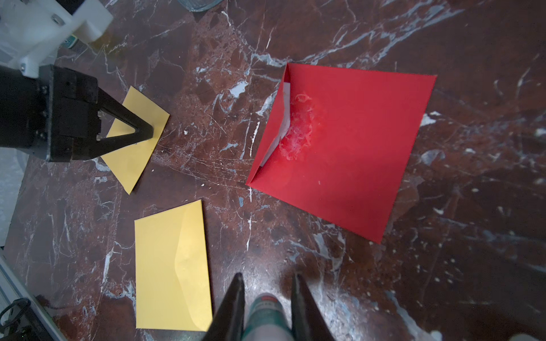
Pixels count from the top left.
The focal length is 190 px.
required jaw opening for the red paper envelope at [332, 155] = 109 millimeters
range to the red paper envelope at [332, 155] = 146 millimeters
estimated 3D distance, the red paper envelope at [332, 155] to the yellow envelope at [173, 288] = 194 millimeters
